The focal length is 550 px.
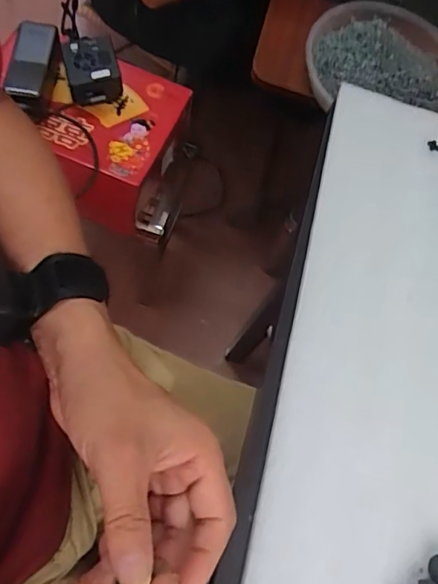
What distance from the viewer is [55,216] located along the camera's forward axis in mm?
363

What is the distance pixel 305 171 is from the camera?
113.7 cm

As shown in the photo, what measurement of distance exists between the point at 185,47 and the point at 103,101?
0.363 meters

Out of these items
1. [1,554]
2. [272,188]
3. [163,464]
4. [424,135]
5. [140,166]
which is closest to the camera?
[163,464]

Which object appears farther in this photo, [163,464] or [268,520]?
[268,520]

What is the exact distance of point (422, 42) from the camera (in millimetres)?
835

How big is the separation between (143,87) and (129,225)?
22.4 centimetres

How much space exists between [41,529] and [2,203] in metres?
0.233

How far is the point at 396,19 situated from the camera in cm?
82.3

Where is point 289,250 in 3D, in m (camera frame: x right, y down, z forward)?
(0.154, -0.093, 1.196)

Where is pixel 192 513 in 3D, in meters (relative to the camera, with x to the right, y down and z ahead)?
(-0.015, 0.120, 0.302)

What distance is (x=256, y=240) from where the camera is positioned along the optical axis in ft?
4.109

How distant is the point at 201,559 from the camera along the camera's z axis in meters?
0.282

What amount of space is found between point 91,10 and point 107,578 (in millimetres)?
1066

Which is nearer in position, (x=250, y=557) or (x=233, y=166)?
(x=250, y=557)

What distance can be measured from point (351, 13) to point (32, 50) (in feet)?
1.556

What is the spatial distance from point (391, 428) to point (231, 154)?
936 mm

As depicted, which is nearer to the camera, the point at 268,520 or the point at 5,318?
the point at 5,318

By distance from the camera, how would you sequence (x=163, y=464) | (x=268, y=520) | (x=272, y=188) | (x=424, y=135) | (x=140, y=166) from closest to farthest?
(x=163, y=464), (x=268, y=520), (x=424, y=135), (x=140, y=166), (x=272, y=188)

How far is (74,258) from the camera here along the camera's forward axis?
34.3 centimetres

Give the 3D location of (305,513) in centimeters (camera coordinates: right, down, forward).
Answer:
(5.2, 13.3, 33.6)

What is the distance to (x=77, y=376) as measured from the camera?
29.6cm

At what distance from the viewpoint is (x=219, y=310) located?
1202 millimetres
